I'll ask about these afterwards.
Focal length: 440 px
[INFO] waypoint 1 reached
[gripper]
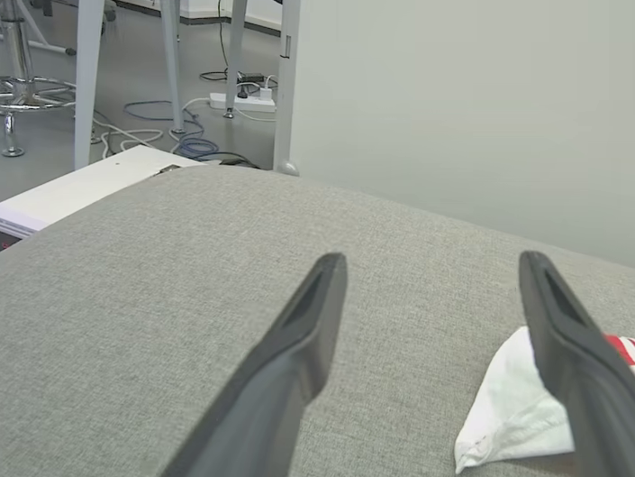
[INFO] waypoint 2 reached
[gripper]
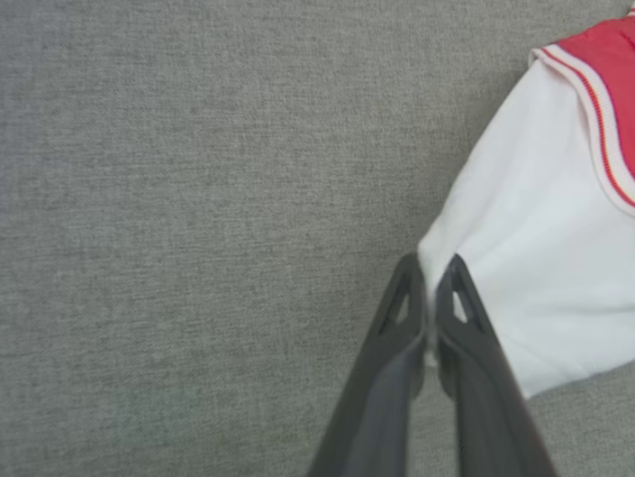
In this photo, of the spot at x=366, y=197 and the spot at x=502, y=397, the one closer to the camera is the spot at x=502, y=397.
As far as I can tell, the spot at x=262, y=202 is 16.1 centimeters from the camera.
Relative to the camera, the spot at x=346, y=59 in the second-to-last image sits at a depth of 67.9 centimeters.
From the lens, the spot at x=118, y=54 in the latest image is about 16.7 centimeters away.
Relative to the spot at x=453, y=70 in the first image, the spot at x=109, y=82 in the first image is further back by 124.8 centimeters.
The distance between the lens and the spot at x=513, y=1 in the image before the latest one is 53.3 centimeters.
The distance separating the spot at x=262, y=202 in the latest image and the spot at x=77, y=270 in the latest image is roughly 6.0 centimeters.
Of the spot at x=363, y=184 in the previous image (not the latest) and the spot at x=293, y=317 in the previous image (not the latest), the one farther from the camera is the spot at x=363, y=184 in the previous image (not the latest).
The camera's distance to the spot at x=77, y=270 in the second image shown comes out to 15.5 centimeters.
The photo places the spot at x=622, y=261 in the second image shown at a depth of 14.0 centimeters.
